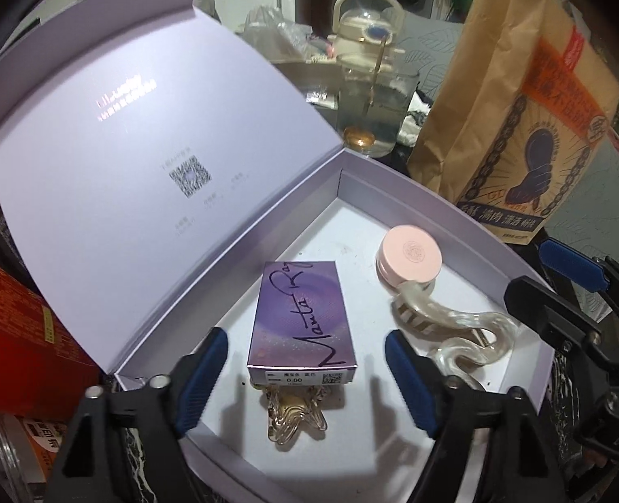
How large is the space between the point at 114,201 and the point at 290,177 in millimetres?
108

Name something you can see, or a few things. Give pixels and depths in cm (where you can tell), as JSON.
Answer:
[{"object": "purple carton", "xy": [301, 323], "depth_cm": 12.5}, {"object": "round pink compact", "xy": [411, 258], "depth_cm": 17.1}, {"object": "clear gold clip", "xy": [295, 416]}, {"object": "red carton", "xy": [18, 335]}, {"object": "lilac gift box", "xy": [427, 193], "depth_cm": 16.4}]

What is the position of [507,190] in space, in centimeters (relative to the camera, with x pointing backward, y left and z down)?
(-15.4, -16.5, -5.3)

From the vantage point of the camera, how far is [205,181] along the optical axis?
129 millimetres

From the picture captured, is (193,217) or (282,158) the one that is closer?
(193,217)

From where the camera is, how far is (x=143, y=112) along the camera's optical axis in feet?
0.363

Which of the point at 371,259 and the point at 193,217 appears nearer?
the point at 193,217

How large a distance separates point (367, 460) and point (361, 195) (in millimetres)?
205

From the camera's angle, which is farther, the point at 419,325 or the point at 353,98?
the point at 353,98

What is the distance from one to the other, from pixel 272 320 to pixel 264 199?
2.77 inches

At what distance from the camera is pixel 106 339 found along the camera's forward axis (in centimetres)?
9.2

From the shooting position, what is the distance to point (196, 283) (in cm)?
12.2

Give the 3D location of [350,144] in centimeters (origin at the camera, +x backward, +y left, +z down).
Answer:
(-25.7, -4.6, -12.0)

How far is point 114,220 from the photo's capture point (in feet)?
0.332

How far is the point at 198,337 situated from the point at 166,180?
4.06 inches

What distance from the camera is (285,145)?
15.6cm

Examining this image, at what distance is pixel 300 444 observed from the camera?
0.404 feet

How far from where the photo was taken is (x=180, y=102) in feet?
0.402
